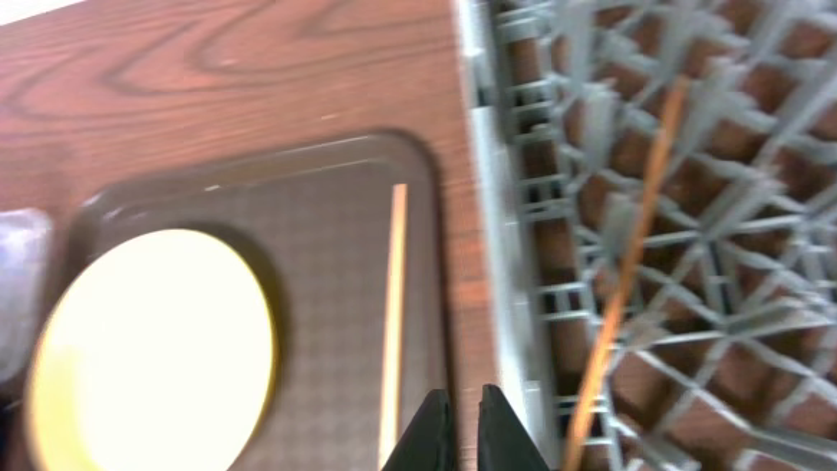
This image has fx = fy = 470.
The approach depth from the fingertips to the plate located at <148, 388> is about 179 mm.
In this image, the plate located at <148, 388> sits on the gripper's left.
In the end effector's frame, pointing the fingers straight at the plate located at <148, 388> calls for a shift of 213 mm left and 144 mm down.
